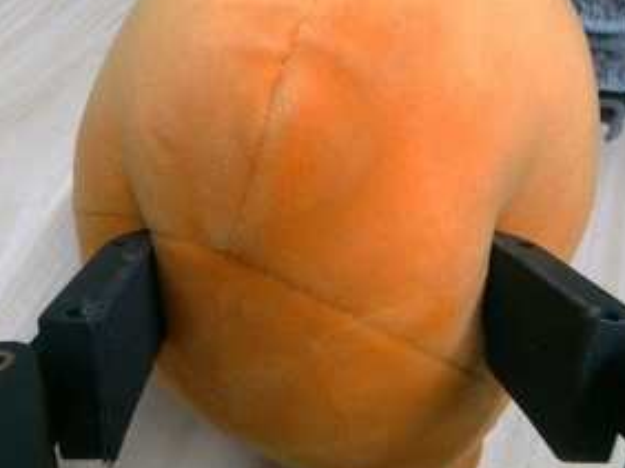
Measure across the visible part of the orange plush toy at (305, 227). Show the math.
True size ≈ 10.2 cm
Edges: (78, 227), (581, 227)
Apparent size = 581 - 78 = 503 px
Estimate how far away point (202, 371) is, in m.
0.090
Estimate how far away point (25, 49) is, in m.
0.196
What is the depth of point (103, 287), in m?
0.071
